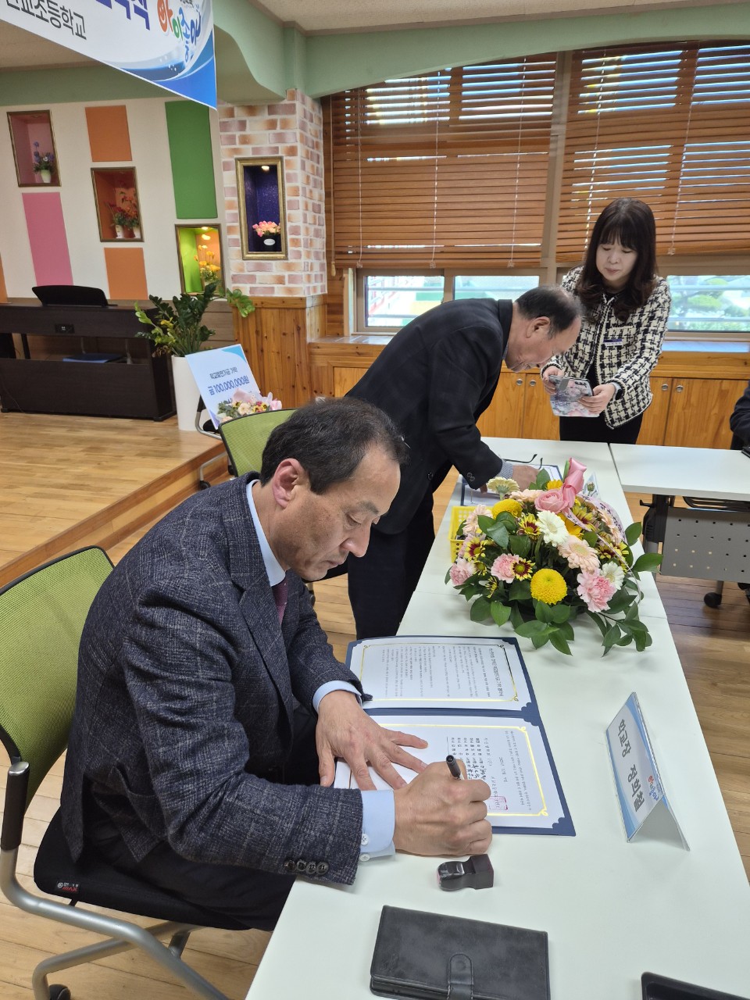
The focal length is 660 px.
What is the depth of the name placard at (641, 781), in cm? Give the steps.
Opposite edges: (632, 693), (687, 850)
Real span: about 22.3 cm
Apparent span = sqrt((687 - 632)^2 + (850 - 693)^2) = 166 px
Depth = focal length * real span / apparent span = 660 * 22.3 / 166 = 88.7 cm
